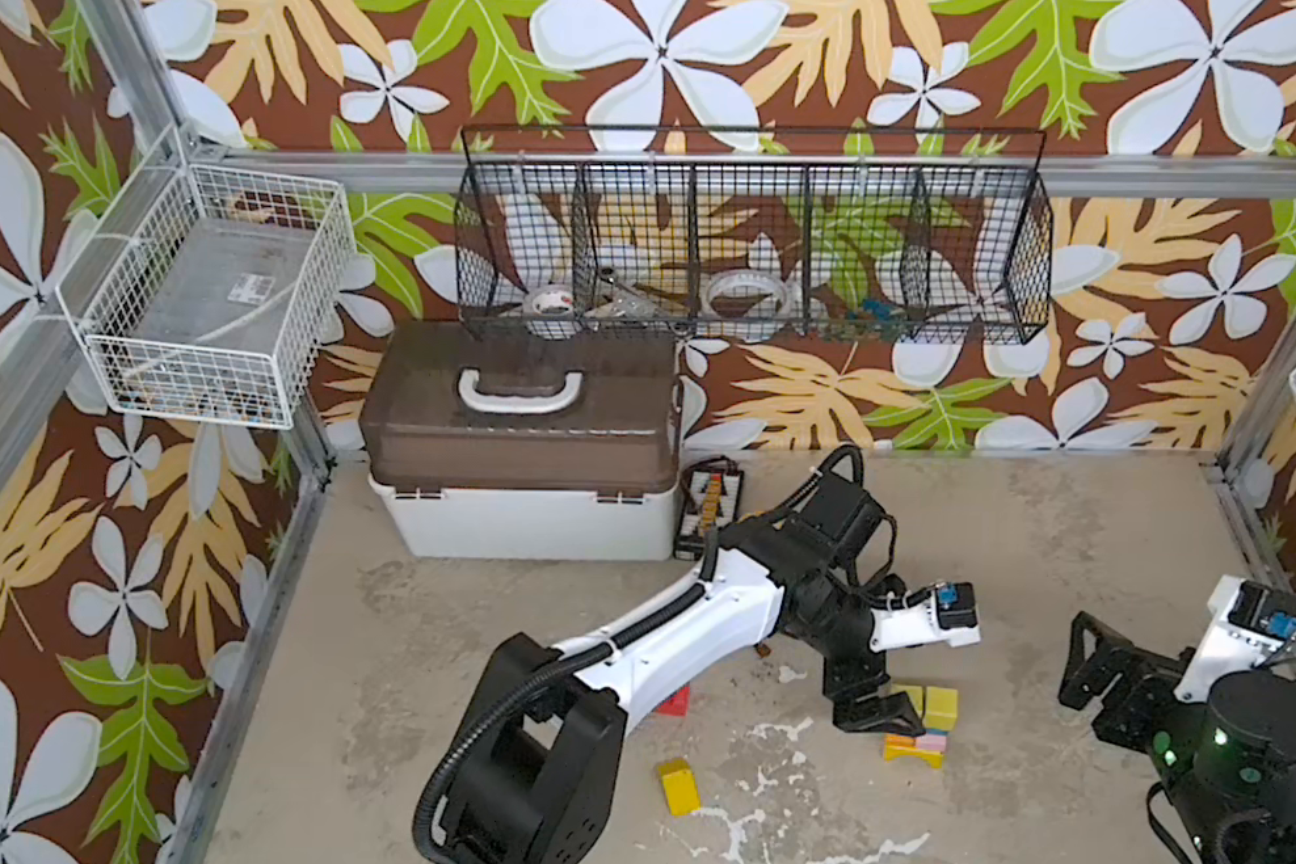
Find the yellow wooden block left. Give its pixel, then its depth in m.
(680, 780), 0.932 m
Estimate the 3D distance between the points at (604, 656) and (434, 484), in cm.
50.5
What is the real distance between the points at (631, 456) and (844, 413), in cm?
33.1
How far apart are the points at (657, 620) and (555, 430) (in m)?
0.396
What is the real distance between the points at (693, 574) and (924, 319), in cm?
57.4
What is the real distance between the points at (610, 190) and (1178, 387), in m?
0.726
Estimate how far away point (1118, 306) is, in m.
1.097
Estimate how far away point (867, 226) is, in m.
0.978
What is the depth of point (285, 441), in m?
1.208
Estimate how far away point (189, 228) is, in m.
0.927
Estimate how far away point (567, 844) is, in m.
0.562
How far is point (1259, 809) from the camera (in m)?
0.544
